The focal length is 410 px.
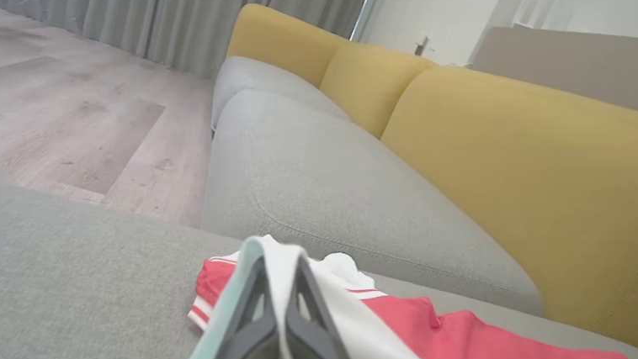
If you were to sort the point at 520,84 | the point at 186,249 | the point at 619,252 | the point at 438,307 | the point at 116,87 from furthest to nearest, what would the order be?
the point at 116,87, the point at 520,84, the point at 619,252, the point at 438,307, the point at 186,249

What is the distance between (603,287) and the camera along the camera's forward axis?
27.20 inches

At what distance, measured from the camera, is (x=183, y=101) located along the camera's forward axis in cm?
248.2

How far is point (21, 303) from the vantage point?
0.661ft

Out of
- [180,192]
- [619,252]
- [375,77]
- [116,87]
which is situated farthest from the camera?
[116,87]

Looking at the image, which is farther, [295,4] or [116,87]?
[295,4]

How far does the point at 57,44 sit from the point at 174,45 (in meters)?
0.965

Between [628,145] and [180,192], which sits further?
[180,192]

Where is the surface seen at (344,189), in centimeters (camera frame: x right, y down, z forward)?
(4.3, 1.9, 70.9)

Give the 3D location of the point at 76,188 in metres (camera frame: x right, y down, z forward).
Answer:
(-0.659, 0.022, 1.064)

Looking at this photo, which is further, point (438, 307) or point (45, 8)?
point (45, 8)

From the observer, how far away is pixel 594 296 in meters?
0.696

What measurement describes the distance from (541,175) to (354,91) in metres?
1.298

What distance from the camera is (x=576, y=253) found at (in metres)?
0.744

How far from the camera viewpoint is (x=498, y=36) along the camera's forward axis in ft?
5.809

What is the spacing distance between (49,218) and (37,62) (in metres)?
2.223

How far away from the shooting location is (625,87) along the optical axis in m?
1.178

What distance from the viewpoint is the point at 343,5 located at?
139.72 inches

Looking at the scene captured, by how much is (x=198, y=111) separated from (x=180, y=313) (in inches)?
89.46

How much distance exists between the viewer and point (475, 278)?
2.134 feet

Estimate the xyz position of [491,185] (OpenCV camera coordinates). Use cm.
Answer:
(40.0, 1.7, 100.5)

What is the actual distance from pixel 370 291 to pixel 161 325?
17.5 centimetres

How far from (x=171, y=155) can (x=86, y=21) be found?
2.312 meters
